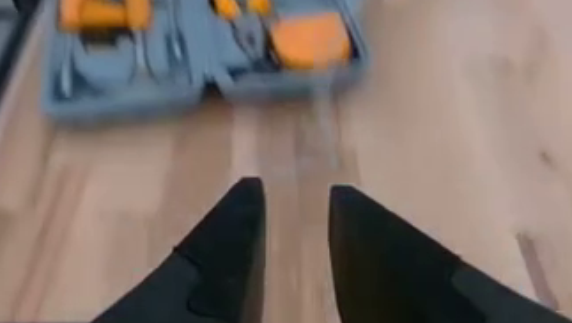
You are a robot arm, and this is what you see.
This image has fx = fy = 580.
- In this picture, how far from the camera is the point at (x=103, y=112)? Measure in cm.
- About 40.1 centimeters from the camera.
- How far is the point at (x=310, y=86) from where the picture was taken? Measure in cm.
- 42.2 centimeters from the camera.
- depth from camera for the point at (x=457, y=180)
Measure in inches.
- It's 15.4 inches away.
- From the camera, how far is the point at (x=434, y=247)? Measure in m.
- Around 0.082 meters.
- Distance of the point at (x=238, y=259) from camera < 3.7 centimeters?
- nope
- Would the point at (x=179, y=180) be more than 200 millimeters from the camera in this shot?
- yep
